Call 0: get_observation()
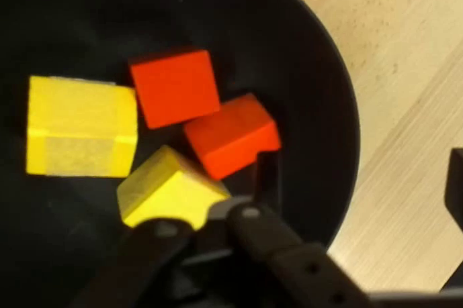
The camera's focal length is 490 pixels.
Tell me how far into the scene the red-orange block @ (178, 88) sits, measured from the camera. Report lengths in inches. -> around 8.8 in
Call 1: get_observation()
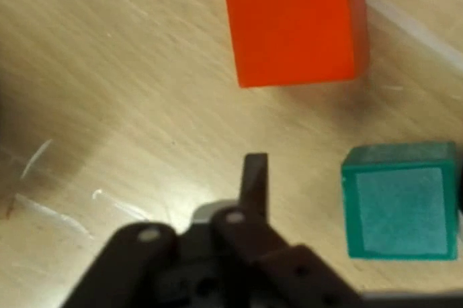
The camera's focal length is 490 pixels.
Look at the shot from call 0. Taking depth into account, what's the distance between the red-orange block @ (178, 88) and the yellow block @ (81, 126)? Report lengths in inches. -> around 1.8 in
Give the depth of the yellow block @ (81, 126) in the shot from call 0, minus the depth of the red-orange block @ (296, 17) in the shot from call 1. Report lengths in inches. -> 1.9 in
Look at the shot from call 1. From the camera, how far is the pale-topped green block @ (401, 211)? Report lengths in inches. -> around 6.2 in
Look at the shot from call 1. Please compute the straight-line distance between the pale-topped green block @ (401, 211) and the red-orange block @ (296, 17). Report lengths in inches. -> around 2.7 in
